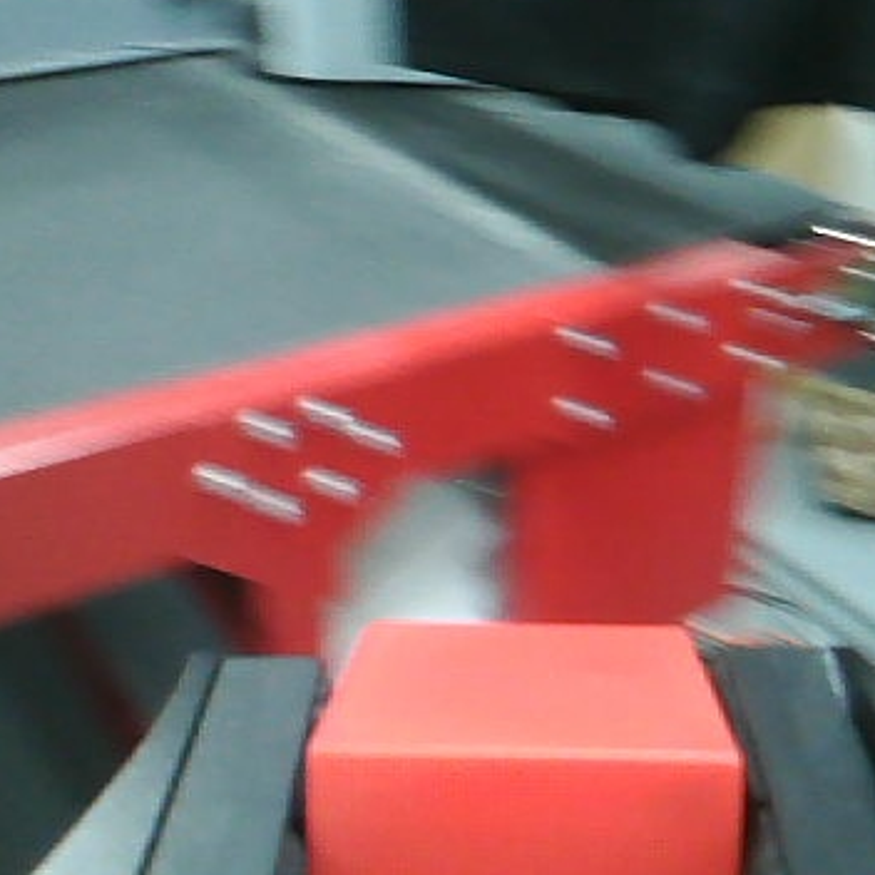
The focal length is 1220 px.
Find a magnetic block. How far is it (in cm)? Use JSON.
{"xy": [528, 789], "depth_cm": 9.0}
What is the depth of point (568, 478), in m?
0.855
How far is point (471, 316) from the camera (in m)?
0.818
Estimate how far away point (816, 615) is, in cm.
186.9
